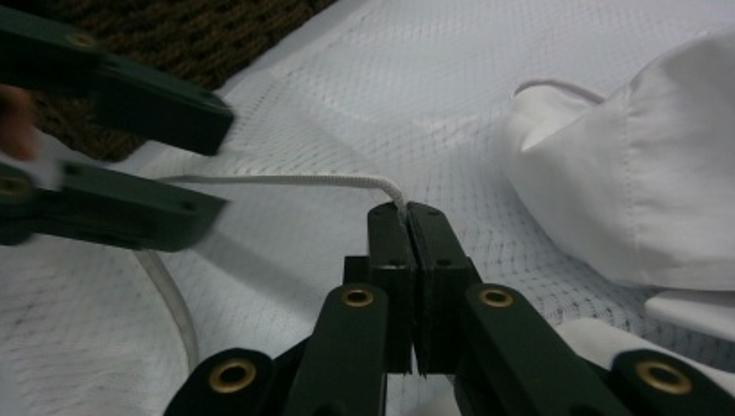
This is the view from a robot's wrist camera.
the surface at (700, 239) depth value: 11 cm
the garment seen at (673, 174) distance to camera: 11 cm
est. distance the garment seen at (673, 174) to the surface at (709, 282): 4 cm
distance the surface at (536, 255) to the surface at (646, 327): 5 cm
